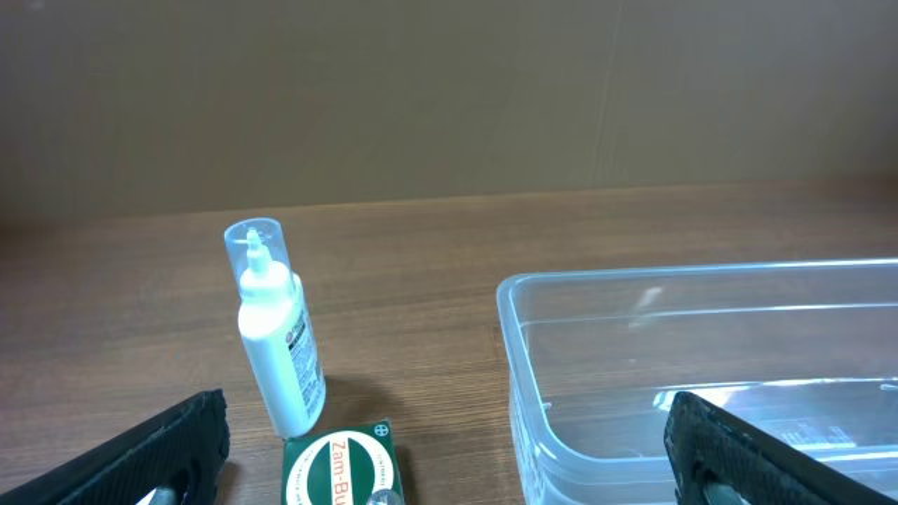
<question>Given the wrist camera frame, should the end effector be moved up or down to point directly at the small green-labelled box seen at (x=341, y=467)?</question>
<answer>down</answer>
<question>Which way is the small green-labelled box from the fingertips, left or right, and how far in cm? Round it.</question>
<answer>left by 6</answer>
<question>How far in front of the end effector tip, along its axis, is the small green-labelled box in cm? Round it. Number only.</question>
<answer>10</answer>
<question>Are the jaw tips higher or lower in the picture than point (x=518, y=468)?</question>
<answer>higher</answer>
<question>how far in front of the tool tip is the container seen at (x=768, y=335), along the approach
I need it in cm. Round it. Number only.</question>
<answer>18</answer>
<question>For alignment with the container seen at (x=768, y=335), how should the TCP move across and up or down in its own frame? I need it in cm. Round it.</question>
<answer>right by 21, down by 11</answer>
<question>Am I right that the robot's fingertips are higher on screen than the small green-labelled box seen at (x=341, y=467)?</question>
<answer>yes</answer>
